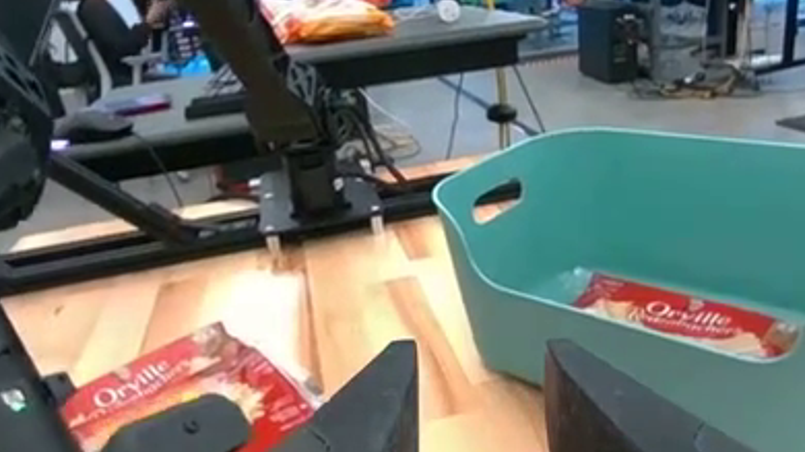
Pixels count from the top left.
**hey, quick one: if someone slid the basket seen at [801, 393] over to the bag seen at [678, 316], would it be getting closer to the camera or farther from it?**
farther

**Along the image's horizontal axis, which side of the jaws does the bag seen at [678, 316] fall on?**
right

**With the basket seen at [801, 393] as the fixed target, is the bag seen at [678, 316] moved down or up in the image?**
down

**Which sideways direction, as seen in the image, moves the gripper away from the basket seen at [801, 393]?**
left

